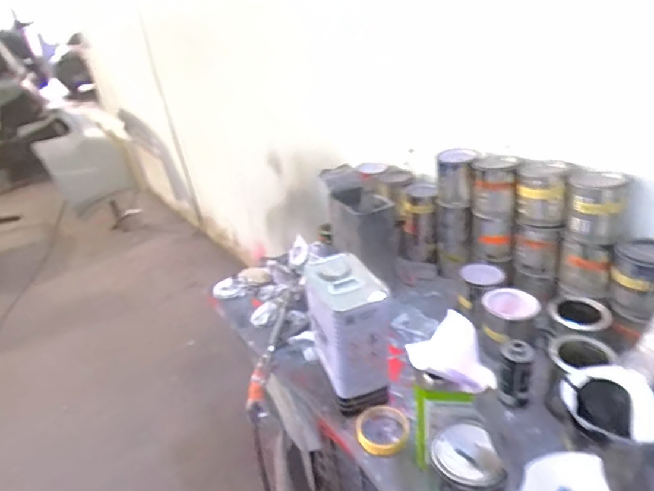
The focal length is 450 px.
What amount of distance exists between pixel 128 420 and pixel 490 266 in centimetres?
168.0

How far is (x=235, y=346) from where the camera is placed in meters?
2.021

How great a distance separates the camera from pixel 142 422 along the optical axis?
1898 mm

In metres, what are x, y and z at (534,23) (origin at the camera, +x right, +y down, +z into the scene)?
(0.541, -0.577, 1.167)

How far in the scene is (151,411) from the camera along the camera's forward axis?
1.942 m

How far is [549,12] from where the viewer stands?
3.663 ft

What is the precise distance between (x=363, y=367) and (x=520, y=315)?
0.337 metres

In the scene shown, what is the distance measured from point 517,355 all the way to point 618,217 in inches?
12.52

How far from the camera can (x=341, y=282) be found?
2.569 feet

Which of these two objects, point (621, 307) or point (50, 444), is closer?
point (621, 307)

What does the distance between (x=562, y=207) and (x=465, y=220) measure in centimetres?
24.5

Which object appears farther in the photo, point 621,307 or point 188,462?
point 188,462

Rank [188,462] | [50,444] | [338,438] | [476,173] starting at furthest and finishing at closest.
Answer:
[50,444], [188,462], [476,173], [338,438]

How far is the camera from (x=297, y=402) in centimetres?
94.3

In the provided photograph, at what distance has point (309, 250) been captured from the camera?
1.190 meters

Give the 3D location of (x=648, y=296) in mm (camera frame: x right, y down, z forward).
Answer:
(574, 92, 800)

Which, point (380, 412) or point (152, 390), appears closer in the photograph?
point (380, 412)

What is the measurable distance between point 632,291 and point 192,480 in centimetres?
154.1

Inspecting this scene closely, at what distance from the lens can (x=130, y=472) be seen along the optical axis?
170.8cm

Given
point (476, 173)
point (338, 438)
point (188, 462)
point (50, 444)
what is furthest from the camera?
point (50, 444)

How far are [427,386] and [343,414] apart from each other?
0.775 ft

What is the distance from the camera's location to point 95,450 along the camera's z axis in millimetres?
1828

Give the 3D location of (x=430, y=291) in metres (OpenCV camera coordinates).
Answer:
(0.263, 0.117, 1.142)
